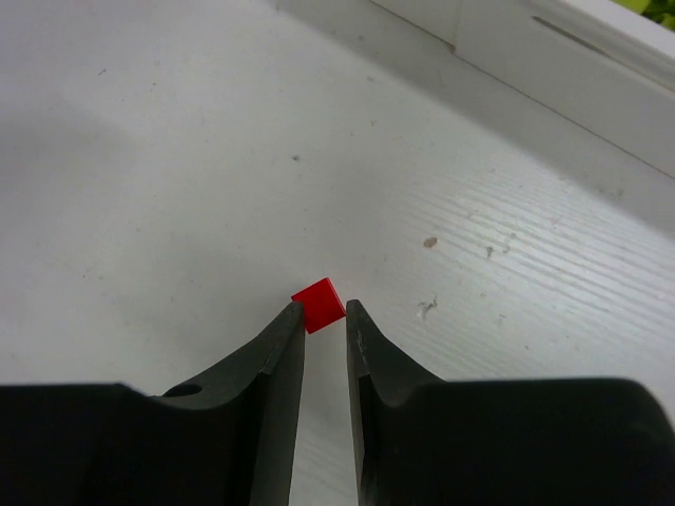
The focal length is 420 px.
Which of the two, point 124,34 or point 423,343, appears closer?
point 423,343

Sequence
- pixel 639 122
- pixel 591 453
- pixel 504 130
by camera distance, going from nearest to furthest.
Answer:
1. pixel 591 453
2. pixel 639 122
3. pixel 504 130

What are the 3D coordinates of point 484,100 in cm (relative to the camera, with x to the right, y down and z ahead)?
(6.3, -6.7, 18.0)

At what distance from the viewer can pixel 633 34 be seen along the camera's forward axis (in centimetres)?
11.3

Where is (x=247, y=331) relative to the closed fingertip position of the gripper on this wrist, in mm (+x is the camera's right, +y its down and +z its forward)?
(-35, 14, 35)

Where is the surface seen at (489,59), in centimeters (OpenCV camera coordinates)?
(6.1, -8.0, 16.9)

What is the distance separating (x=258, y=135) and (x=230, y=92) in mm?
26

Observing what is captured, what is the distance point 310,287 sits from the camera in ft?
0.58

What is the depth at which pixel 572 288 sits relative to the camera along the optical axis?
0.17 m

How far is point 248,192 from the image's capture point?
0.19 metres

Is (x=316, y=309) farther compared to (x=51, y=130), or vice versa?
(x=51, y=130)

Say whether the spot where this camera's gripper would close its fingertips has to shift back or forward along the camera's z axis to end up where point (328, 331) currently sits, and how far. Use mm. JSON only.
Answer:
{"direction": "forward", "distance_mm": 31}

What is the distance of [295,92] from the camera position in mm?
191

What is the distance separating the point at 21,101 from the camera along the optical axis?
0.686ft

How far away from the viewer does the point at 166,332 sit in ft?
0.62

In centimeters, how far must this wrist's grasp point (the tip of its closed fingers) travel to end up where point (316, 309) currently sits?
2.4

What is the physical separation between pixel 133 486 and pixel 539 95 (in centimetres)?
18.7

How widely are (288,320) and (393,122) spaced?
0.345 feet

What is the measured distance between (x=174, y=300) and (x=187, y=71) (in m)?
0.11

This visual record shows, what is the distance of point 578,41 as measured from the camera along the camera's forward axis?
12.9 cm

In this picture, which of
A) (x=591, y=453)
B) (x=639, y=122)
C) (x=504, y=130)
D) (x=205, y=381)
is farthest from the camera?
(x=504, y=130)

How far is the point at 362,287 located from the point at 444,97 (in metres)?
0.09

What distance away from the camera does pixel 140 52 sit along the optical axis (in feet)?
0.67

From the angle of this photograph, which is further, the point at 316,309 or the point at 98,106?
the point at 98,106

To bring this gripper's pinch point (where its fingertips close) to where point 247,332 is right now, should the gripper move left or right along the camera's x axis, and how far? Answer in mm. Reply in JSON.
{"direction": "left", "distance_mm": 35}

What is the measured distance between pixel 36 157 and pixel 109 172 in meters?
0.04

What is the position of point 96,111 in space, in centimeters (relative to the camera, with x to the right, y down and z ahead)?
(-12.0, -7.1, 20.3)
